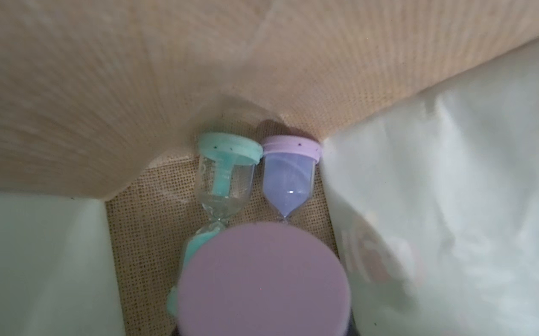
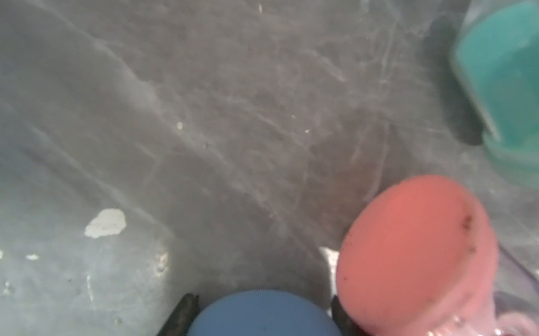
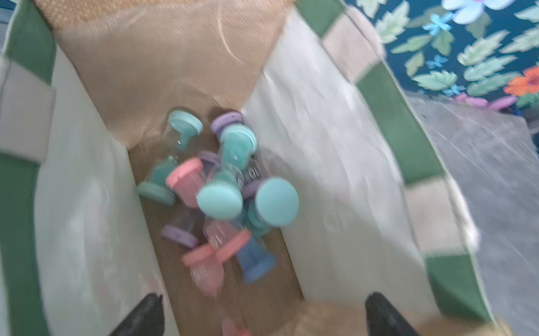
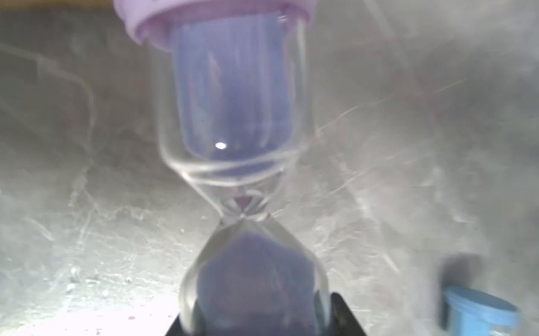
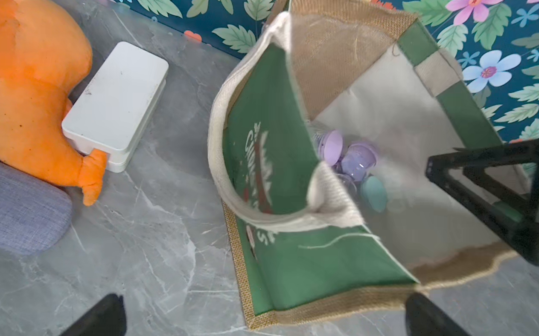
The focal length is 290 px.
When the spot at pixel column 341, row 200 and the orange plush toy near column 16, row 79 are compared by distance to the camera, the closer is the spot at pixel column 341, row 200.
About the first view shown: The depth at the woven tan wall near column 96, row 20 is 4.6 cm.
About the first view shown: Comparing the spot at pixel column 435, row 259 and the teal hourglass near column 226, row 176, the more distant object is the teal hourglass near column 226, row 176.
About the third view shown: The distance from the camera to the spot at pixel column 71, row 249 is 16.0 cm.
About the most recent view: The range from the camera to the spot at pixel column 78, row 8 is 41.4 cm.
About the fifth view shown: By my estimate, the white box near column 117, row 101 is 32.2 cm from the camera.
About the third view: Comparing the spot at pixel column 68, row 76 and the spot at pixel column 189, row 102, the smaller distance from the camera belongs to the spot at pixel column 68, row 76.
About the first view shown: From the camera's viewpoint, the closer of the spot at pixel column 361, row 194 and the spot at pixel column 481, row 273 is the spot at pixel column 481, row 273.
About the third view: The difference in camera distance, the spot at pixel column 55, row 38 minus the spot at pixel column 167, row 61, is -8.4 cm.
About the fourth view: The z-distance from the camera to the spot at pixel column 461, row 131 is 24.0 cm.
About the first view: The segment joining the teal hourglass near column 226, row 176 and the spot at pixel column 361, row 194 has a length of 8.6 cm.
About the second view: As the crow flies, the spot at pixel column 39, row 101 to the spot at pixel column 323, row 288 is 10.7 cm.
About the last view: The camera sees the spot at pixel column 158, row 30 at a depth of 45.9 cm.
